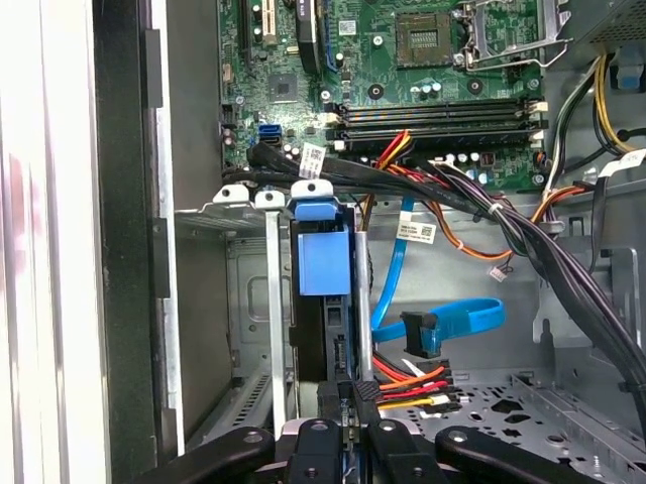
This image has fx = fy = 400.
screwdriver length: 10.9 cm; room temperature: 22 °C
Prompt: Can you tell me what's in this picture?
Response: It shows the inside of an open computer case, with a green circuit board at the top, bundles of cables, blue plastic parts and a black gripper reaching in from the bottom.

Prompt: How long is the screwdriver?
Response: 10.9 cm

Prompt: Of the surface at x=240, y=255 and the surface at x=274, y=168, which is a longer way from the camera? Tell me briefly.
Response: Looks like the surface at x=240, y=255.

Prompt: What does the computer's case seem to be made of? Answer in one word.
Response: Metal

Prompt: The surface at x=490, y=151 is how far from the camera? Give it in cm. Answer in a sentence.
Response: It's about 30.0 cm away.

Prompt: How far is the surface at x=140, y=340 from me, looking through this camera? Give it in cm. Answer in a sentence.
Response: The surface at x=140, y=340 sits about 15.3 cm away.

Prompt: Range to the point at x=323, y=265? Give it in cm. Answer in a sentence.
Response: Its depth is about 16.6 cm.

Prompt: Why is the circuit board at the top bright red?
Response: It isn't red; it's green.

